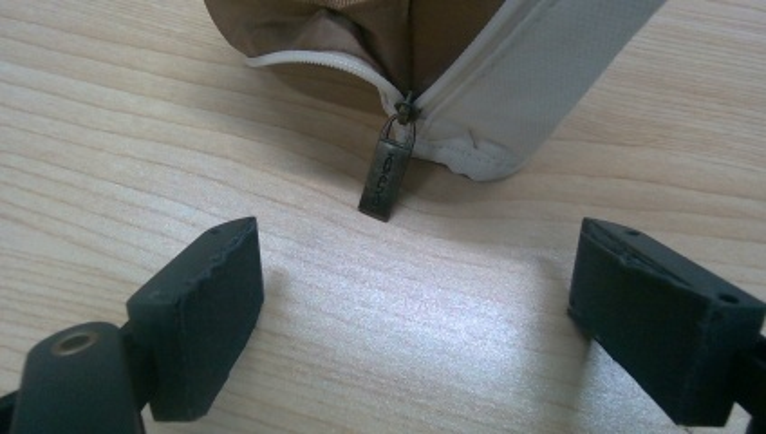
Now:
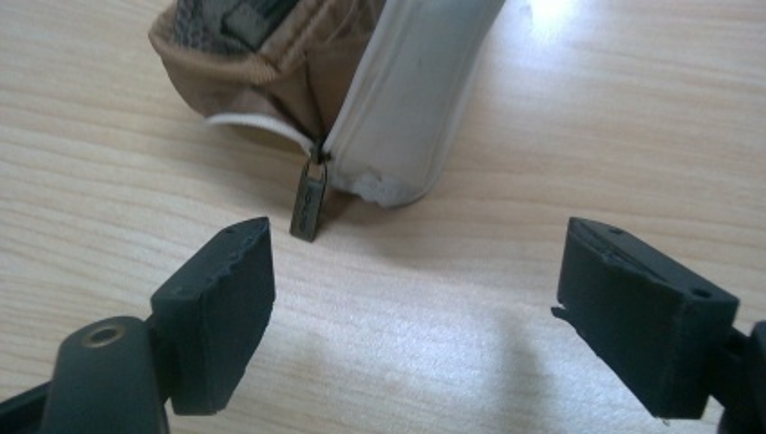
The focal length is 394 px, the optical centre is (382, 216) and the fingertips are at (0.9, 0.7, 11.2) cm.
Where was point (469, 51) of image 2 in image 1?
out of view
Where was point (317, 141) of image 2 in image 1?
[407, 93]
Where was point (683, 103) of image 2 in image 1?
out of view
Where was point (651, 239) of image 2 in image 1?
out of view
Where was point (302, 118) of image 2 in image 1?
[390, 60]
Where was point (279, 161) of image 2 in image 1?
[336, 117]
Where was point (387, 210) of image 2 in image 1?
[477, 185]
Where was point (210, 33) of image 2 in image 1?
out of view
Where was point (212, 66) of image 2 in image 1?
out of view
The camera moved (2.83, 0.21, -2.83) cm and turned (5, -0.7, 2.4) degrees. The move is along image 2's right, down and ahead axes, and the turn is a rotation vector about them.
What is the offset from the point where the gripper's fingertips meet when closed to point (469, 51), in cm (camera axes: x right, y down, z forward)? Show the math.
Match in image 1: out of view, so can't triangulate
Depth by eye ≈ 9.4 cm
Right of the camera = (x − centre x) × depth ÷ focal length = (469 − 382) × 9.4 ÷ 394 = 2.1 cm
Down from the camera = (y − centre y) × depth ÷ focal length = (51 − 216) × 9.4 ÷ 394 = -3.9 cm
From the fingertips = (right, down, depth) − fingertips = (2.1, -3.9, 9.4) − (0.9, 0.7, 11.2) = (1.2, -4.6, -1.8) cm
Would the fingertips close on that exact spot? no
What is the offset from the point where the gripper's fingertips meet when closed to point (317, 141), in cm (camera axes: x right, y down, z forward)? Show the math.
Match in image 1: (407, 93)
Lens distortion: small
With the camera's turn undone = (407, 93) rotated by (-5, 0.7, -2.4) degrees = (407, 129)
Disparity in x = 407 − 317 = 90 px
Pixels from centre = 407 − 382 = 25 px
Depth = (focal length × move right − pixels from centre × move ahead) ÷ disparity = (394 × 2.83 − 25 × (-2.83)) ÷ 90 = (1115.02 − (-70.75)) ÷ 90 = 1185.77 ÷ 90 = 13.2 cm
Right of the camera = (x − centre x) × depth ÷ focal length = (317 − 382) × 13.2 ÷ 394 = -2.2 cm
Down from the camera = (y − centre y) × depth ÷ focal length = (141 − 216) × 13.2 ÷ 394 = -2.5 cm
From the fingertips = (right, down, depth) − fingertips = (-2.2, -2.5, 13.2) − (0.9, 0.7, 11.2) = (-3.1, -3.2, 2.0) cm
Would the fingertips close on that exact spot? no
